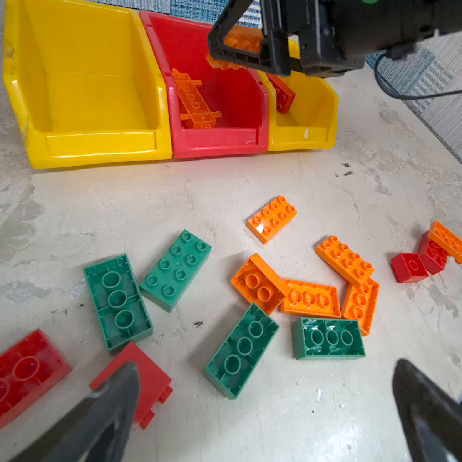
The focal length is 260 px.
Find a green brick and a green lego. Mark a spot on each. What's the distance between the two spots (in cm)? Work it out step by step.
Green brick: at (230, 368), depth ~ 20.7 cm
Green lego: at (124, 321), depth ~ 19.9 cm
Gap across the image ~ 8.8 cm
Depth gap = 20.7 - 19.9 = 0.8 cm
Total distance = sqrt(gap across the image**2 + depth gap**2) = sqrt(8.8**2 + 0.8**2) = 8.8 cm
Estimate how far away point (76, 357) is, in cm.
19.0
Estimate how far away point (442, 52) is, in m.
0.633
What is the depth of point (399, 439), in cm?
23.7
